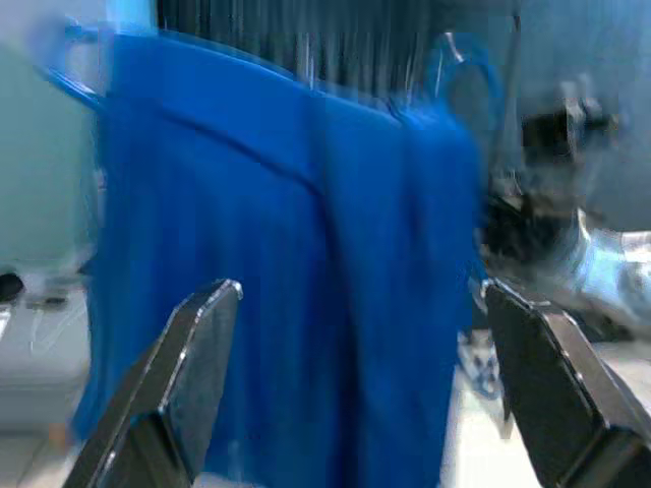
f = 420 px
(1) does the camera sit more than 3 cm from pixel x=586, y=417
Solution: yes
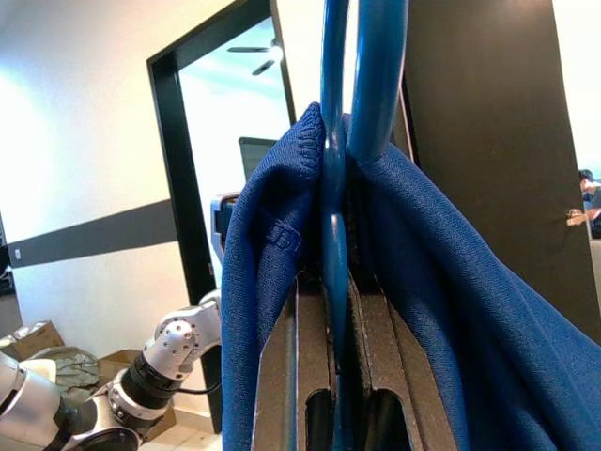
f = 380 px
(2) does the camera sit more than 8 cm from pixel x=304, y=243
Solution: yes
